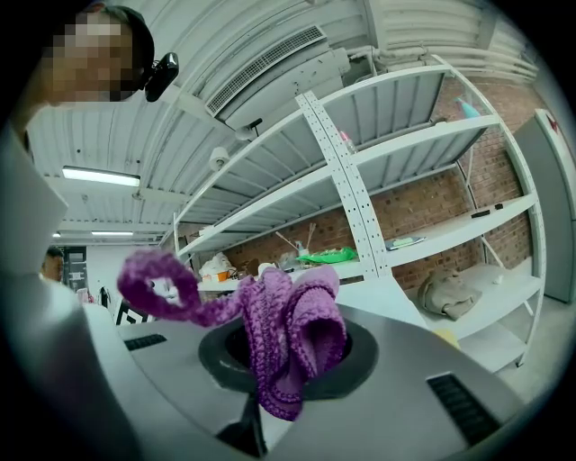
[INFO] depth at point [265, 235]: 154.5 cm
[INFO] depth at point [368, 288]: 30.3 cm
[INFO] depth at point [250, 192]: 142.7 cm
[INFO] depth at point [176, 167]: 177.1 cm
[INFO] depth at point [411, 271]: 86.0 cm
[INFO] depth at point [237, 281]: 85.8 cm
